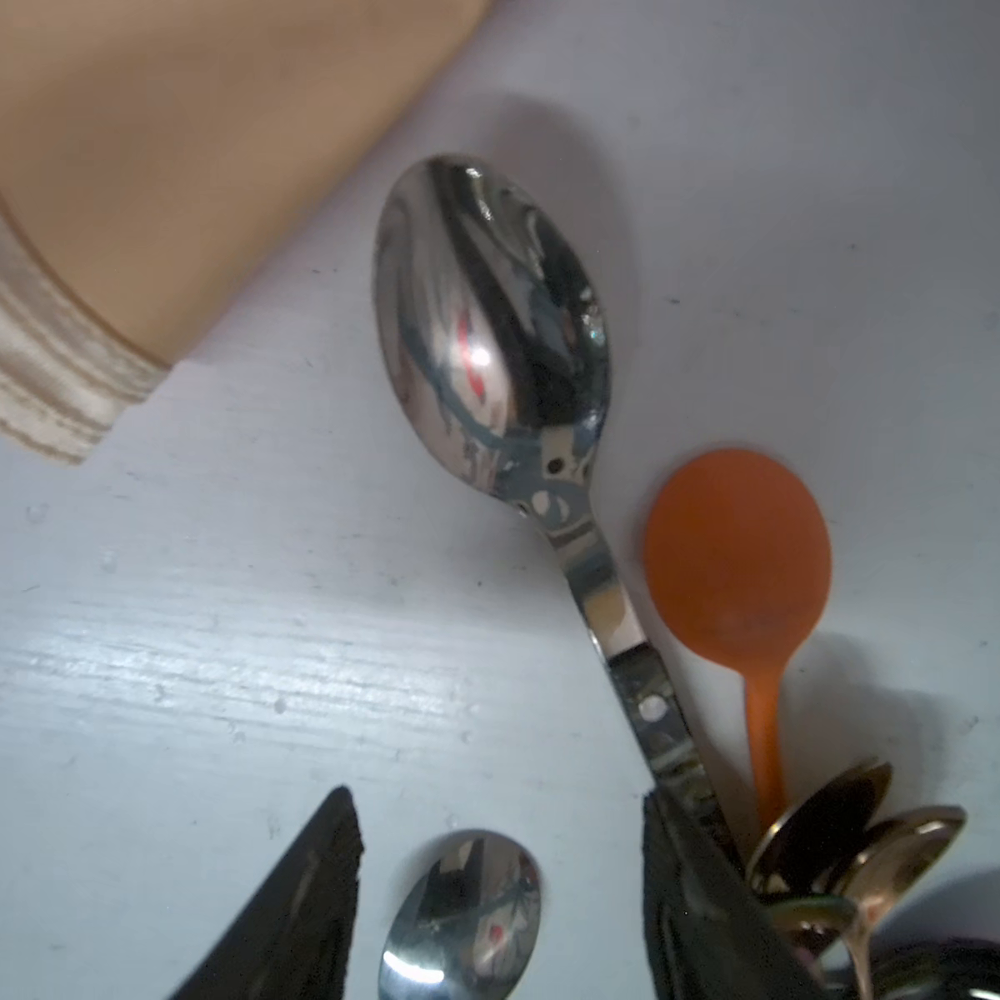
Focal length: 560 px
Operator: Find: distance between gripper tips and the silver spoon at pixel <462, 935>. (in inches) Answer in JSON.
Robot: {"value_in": 2.9}
